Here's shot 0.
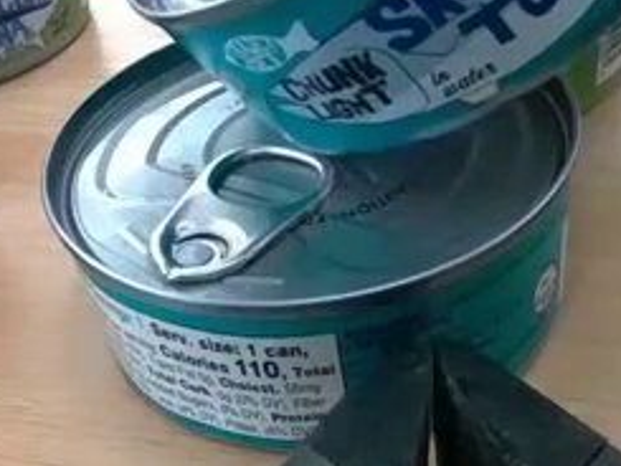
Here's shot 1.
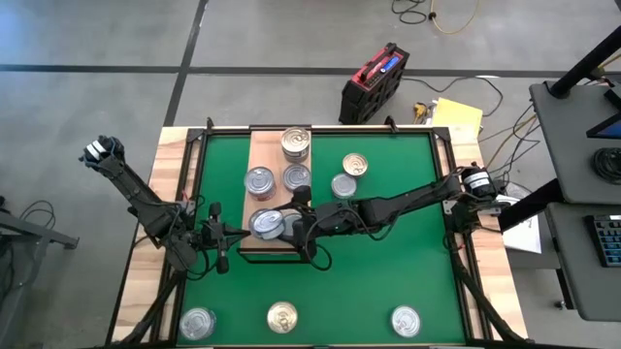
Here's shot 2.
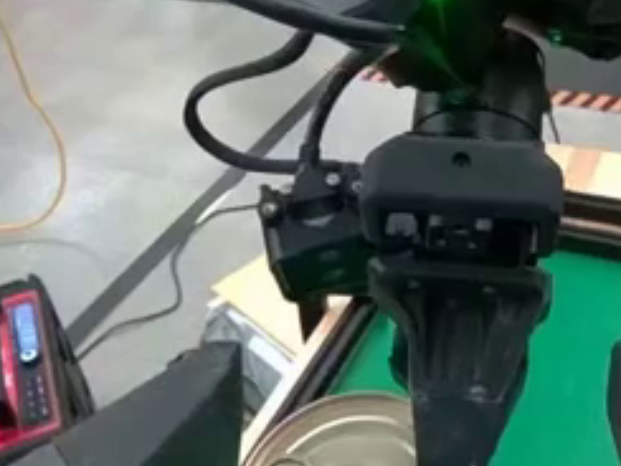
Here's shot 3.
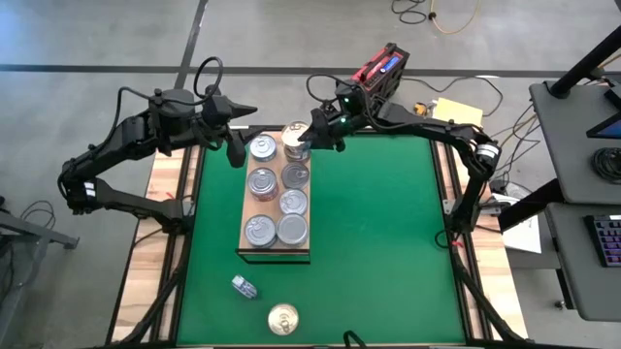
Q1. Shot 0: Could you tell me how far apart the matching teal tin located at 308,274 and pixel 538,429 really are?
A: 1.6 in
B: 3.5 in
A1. A

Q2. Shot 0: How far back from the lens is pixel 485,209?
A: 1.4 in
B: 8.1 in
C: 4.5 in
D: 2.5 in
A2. C

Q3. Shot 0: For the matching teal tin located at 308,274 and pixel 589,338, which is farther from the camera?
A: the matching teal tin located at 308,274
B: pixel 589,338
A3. B

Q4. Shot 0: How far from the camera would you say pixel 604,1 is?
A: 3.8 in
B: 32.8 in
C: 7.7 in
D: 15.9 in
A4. A

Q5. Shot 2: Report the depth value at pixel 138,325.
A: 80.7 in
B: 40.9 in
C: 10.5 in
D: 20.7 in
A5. A

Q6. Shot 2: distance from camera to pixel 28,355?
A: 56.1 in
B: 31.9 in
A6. A

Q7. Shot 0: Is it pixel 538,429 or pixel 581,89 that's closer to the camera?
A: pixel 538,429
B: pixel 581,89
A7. A

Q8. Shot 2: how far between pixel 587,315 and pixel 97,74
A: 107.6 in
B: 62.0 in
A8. A

